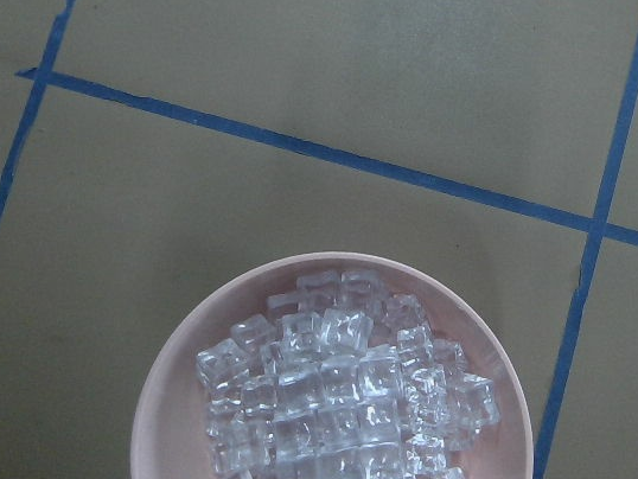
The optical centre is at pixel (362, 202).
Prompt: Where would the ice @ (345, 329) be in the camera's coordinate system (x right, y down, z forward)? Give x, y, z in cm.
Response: (-0.9, 7.3, 31.5)

